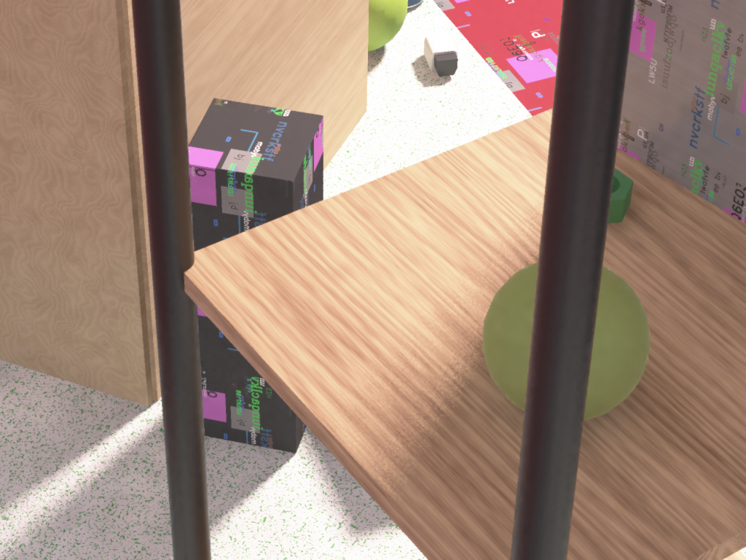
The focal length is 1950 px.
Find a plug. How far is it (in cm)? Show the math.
Location: (441, 54)
Opposite edges: (426, 56), (457, 53)
Size in pixels = sqrt((457 - 426)**2 + (56 - 53)**2) = 31 px
Actual size ~ 2.5 cm
Distance from the camera = focal length * actual size / size in pixels = 1950 * 2.5 / 31 = 157.3 cm
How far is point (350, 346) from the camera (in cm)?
82.2
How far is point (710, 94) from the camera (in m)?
0.87
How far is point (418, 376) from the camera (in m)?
0.81
